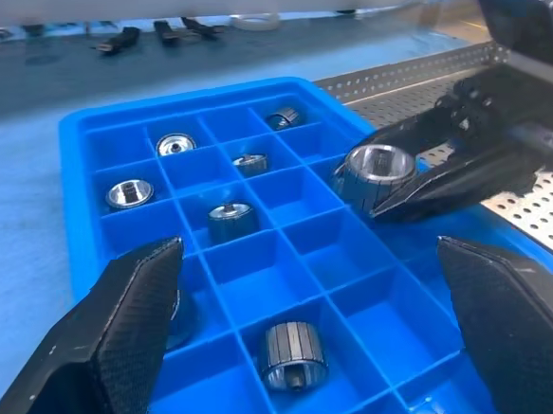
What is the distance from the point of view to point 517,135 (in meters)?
0.183

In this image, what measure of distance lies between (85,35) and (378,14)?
0.609 meters

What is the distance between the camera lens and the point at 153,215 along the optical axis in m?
0.250

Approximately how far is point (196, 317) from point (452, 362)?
13.8cm

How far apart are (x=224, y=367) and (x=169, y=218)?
0.111 meters

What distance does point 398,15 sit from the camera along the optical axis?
2.711 feet

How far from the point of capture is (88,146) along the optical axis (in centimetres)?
29.2

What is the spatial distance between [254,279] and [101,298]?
6.86 inches

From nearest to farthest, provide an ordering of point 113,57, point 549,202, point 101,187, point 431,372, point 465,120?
point 431,372 → point 465,120 → point 101,187 → point 549,202 → point 113,57

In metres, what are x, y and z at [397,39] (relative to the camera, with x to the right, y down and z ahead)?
(0.229, -0.318, 0.705)

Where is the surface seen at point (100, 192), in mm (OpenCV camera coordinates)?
(-132, -11, 275)

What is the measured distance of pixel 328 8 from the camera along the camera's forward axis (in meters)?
0.785

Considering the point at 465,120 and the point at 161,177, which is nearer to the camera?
the point at 465,120

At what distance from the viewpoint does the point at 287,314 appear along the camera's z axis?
0.655ft

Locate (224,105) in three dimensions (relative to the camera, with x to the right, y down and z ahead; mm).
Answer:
(-49, -96, 351)

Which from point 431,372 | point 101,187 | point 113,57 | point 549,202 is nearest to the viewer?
point 431,372

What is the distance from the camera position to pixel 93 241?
0.201m

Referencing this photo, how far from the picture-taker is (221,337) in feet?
0.607

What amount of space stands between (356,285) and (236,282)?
7.5 cm

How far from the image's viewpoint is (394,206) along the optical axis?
0.187 m

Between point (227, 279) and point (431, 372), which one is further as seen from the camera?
point (227, 279)

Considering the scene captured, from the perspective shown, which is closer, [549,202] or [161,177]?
[161,177]
